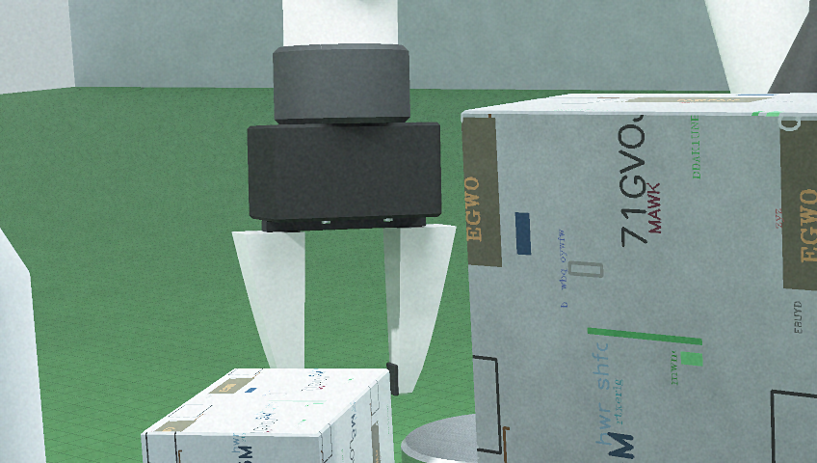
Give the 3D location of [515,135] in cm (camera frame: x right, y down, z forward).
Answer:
(2.9, -2.6, 46.4)

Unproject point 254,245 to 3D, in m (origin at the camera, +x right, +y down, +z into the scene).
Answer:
(-0.079, 0.007, 0.886)

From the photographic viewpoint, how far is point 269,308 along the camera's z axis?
0.893m

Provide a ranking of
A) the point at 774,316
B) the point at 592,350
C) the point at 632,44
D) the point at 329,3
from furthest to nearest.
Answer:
the point at 632,44
the point at 329,3
the point at 592,350
the point at 774,316

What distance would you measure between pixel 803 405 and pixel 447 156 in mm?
2522

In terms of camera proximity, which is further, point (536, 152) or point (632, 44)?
point (632, 44)

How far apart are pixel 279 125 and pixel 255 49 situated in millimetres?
4382

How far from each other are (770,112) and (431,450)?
12.03 inches

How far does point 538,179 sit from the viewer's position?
1.514 ft

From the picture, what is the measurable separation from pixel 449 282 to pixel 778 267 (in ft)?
4.311

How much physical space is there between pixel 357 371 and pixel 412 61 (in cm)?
418.3

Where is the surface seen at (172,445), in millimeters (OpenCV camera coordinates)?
(-76, 69, 554)

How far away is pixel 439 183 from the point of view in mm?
902

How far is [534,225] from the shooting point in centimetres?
46.4

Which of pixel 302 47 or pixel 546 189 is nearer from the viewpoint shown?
pixel 546 189

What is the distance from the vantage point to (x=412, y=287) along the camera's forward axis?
36.14 inches

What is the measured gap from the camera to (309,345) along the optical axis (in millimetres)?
1464

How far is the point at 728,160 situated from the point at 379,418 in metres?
0.225

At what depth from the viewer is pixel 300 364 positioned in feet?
2.961

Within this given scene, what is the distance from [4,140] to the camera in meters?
3.775

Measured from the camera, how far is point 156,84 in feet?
18.227

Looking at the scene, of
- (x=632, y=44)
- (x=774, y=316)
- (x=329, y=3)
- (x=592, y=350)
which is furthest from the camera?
(x=632, y=44)

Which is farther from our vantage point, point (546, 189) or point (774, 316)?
point (546, 189)
